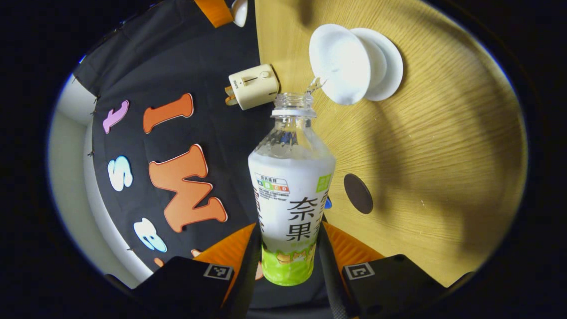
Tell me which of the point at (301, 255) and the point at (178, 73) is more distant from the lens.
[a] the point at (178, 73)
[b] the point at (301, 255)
[a]
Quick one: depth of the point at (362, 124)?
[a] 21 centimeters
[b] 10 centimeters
[a]
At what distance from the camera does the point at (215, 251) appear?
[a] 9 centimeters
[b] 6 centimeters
[a]
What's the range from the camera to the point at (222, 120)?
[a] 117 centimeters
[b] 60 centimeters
[b]
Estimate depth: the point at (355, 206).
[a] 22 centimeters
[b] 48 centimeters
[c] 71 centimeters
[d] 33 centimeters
[d]
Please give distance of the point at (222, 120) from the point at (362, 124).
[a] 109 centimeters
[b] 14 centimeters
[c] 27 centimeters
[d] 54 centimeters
[d]
